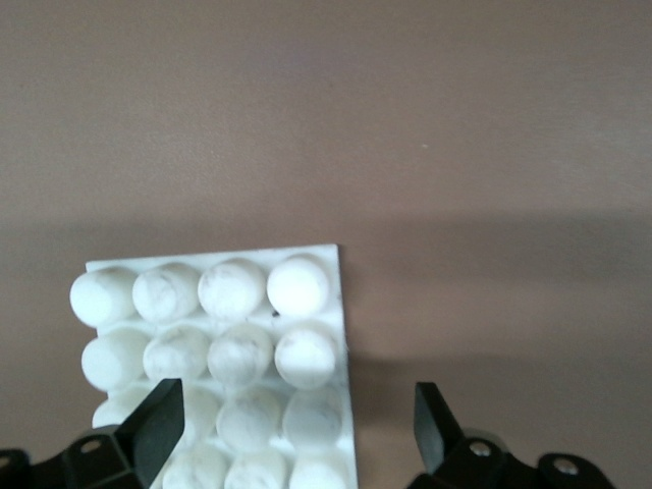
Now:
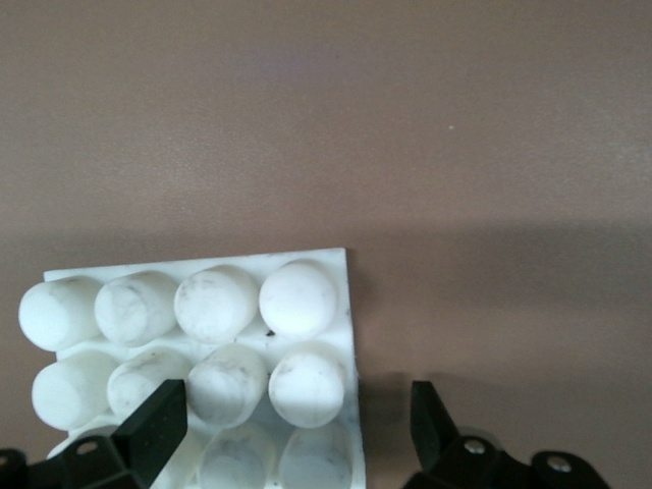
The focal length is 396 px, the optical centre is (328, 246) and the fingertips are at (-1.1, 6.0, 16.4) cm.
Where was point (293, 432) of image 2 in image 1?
[294, 392]
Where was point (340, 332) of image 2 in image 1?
[333, 313]
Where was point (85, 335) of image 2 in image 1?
[124, 315]
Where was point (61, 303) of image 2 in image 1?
[105, 288]
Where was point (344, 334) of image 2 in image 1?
[336, 315]
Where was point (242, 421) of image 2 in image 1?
[254, 383]
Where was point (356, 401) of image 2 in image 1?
[345, 369]
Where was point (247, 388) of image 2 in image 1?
[257, 358]
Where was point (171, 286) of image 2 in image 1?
[195, 276]
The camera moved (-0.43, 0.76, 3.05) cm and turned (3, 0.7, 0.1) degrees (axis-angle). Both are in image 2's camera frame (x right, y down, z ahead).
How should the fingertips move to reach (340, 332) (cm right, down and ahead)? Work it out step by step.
Same point in image 1: (333, 313)
Lens distortion: small
Corrected for the turn = (333, 313) rotated by (-3, -0.7, -0.1) degrees = (328, 335)
Shift in x = 328 - 340 = -12 px
Pixels from centre = 328 - 328 = 0 px
Depth = (focal length * move right - pixels from centre * move ahead) / shift = (396 * (-0.43) - 0 * 3.05) / (-12) = (-170.28 - 0) / (-12) = -170.28 / (-12) = 14.2 cm
Right of the camera = (x - centre x) * depth / focal length = (340 - 328) * 14.2 / 396 = 0.4 cm
Down from the camera = (y - centre y) * depth / focal length = (332 - 246) * 14.2 / 396 = 3.1 cm
Offset = (right, down, depth) - fingertips = (0.4, 3.1, 14.2) - (-1.1, 6.0, 16.4) = (1.5, -2.9, -2.2) cm
Between the fingers? no
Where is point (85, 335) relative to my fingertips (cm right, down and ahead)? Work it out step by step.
Same point in image 1: (124, 315)
Lens distortion: small
Corrected for the turn = (124, 315) rotated by (-3, -0.7, -0.1) degrees = (116, 337)
Shift in x = 116 - 85 = 31 px
Pixels from centre = 116 - 328 = -212 px
Depth = (focal length * move right - pixels from centre * move ahead) / shift = (396 * (-0.43) - (-212) * 3.05) / 31 = (-170.28 - (-646.6)) / 31 = 476.32 / 31 = 15.4 cm
Right of the camera ~ -9.6 cm
Down from the camera ~ 3.5 cm
Offset = (right, down, depth) - fingertips = (-9.6, 3.5, 15.4) - (-1.1, 6.0, 16.4) = (-8.5, -2.5, -1.0) cm
Between the fingers? no
